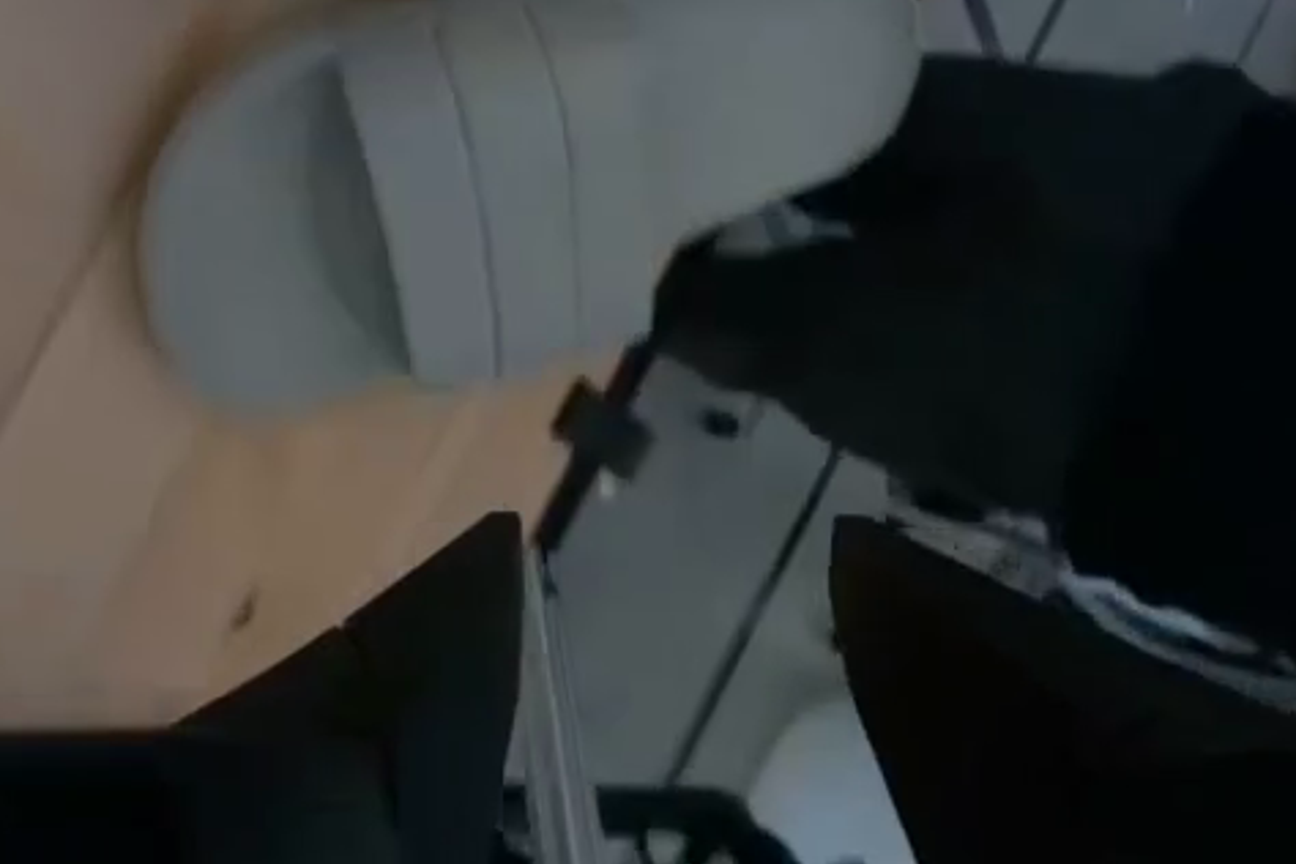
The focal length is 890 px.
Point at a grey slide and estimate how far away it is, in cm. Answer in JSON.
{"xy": [441, 181], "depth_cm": 21.2}
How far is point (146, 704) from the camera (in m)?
0.275
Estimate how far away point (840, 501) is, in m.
2.291
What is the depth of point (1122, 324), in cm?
57.8
